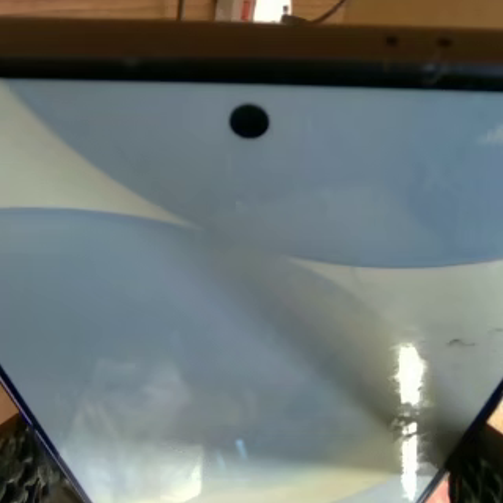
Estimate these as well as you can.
Operator: Compute the up-down displacement of the phone at (263, 230) from the gripper's pointing axis in the end effector's frame.
[A] 5.0 centimetres down [B] 5.0 centimetres up
Robot: [B]
